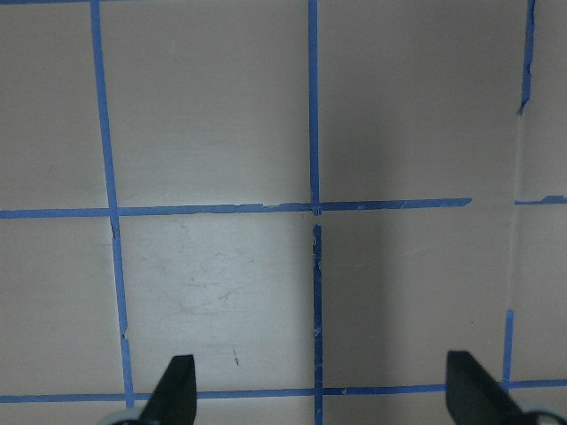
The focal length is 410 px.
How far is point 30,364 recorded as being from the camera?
1.697ft

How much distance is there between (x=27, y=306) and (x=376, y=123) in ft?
1.552

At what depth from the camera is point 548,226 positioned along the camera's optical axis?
19.51 inches

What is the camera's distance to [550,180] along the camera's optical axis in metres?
0.486

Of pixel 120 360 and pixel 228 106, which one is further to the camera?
pixel 120 360

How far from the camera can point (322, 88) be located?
0.465 m

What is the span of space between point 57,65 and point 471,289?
1.797ft

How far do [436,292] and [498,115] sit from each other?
0.220m

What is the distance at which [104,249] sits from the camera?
19.41 inches

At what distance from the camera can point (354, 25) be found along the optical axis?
17.84 inches

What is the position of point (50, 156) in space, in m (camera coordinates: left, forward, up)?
(0.274, 0.473, 0.064)

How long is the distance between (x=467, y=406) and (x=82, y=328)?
50.4cm

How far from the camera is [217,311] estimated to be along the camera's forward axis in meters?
0.509

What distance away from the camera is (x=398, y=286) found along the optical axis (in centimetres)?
50.7

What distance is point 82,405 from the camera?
0.527 meters

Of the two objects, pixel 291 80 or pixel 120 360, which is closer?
pixel 291 80

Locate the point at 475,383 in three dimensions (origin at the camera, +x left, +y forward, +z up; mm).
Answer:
(-52, 117, -49)

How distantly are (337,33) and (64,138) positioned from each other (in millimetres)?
330

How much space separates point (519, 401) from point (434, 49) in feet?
1.500

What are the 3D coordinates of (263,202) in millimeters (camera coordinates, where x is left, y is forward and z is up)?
(32, 486, 11)
